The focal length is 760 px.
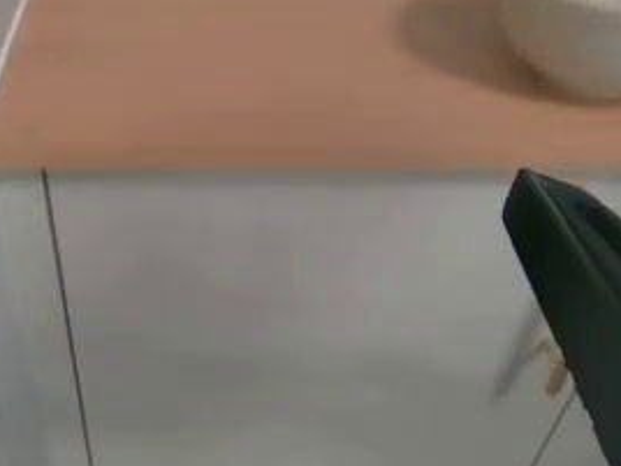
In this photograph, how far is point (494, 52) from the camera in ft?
1.52

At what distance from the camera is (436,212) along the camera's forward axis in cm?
43.8

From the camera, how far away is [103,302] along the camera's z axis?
1.485 feet

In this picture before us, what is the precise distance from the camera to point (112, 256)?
16.81 inches

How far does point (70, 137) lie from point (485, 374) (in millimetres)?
341

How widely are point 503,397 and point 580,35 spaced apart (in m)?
0.28

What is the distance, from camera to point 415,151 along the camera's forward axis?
398mm

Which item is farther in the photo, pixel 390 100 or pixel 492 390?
pixel 492 390

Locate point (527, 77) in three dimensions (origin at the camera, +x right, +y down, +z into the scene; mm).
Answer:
(117, -86, 447)

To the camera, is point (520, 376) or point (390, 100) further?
point (520, 376)

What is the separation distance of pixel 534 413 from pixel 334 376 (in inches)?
6.63

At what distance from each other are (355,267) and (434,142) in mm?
95

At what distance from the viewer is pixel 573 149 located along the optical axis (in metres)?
0.41

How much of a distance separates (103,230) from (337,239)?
5.26 inches

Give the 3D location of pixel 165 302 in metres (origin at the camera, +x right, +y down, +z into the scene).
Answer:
(-0.091, 0.043, 0.460)

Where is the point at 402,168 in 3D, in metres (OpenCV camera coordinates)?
(0.045, -0.033, 0.403)

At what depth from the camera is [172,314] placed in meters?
0.47

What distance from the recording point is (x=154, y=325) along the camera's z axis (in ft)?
1.56

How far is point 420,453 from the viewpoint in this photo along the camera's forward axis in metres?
0.63

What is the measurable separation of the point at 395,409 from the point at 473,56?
26.5cm
